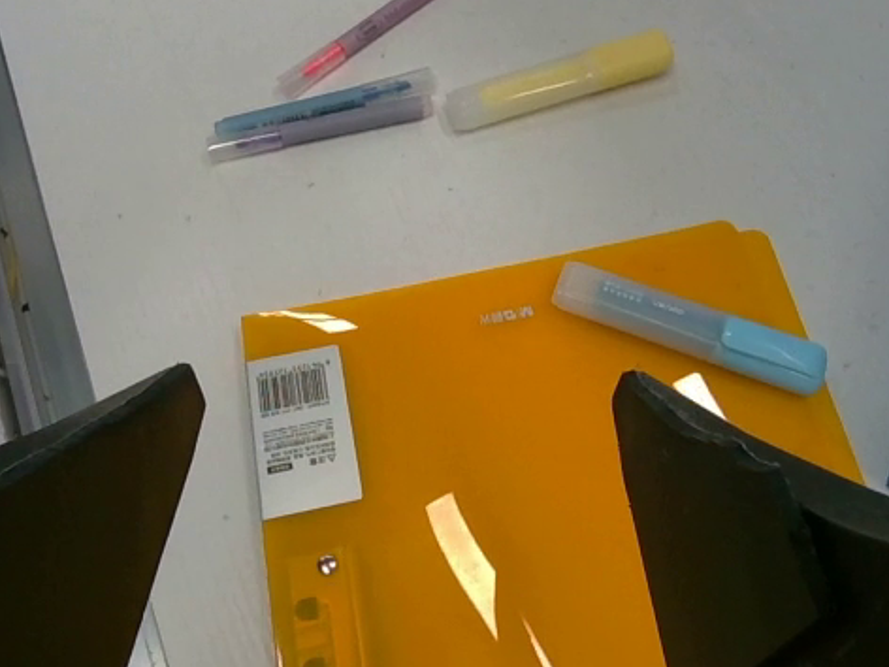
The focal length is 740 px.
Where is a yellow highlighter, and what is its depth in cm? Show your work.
Position in the image: (560, 80)
Edges: (444, 114), (672, 48)
Size in pixels = sqrt((672 - 444)^2 + (114 - 48)^2) = 237 px
Actual size: about 12.1 cm
Distance = focal length * actual size / size in pixels = 740 * 12.1 / 237 = 37.8 cm
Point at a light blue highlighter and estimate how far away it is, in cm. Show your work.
Position in the image: (692, 328)
Edges: (558, 284), (824, 374)
Size in pixels = sqrt((824 - 558)^2 + (374 - 284)^2) = 281 px
Actual size: about 11.5 cm
Distance = focal length * actual size / size in pixels = 740 * 11.5 / 281 = 30.3 cm
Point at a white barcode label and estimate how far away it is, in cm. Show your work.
Position in the image: (304, 432)
Edges: (289, 355), (313, 510)
Size in pixels = sqrt((313 - 289)^2 + (510 - 355)^2) = 157 px
Actual size: about 6.9 cm
Distance = focal length * actual size / size in pixels = 740 * 6.9 / 157 = 32.5 cm
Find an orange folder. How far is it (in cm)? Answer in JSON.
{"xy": [550, 485], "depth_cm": 30.5}
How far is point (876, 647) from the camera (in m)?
0.063
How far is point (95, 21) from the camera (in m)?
0.443
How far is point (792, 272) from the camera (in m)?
0.338
